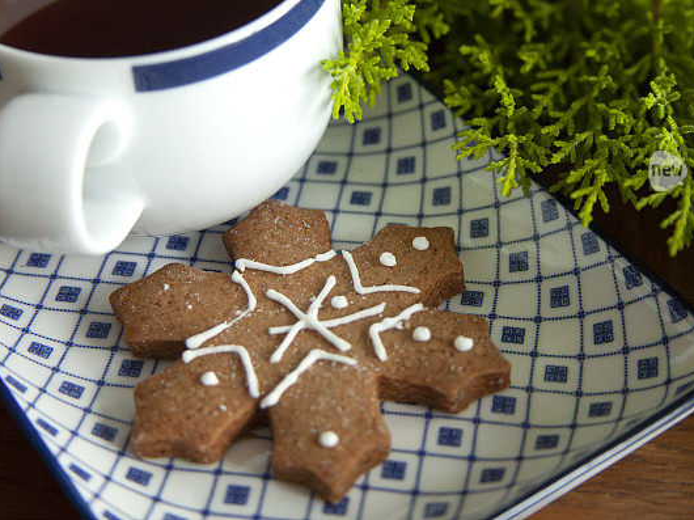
Operator: Could you tell me how far apart the brown cookie at (303, 343) and the white teacup at (138, 104) really are?
Robot: 6.1 cm
Operator: Judging by depth only, is the brown cookie at (303, 343) nearer to the viewer than the spot at pixel (613, 38)? Answer yes or no.
Robot: Yes
Operator: Tell me the distance between the camera and the cup handle.
Robot: 27.7 cm
Operator: Find the depth of the spot at pixel (452, 398).
Robot: 28.9 cm
Operator: Tell me how far it is between the spot at pixel (53, 341) and the cup handle at (59, 173).
Robot: 4.9 cm
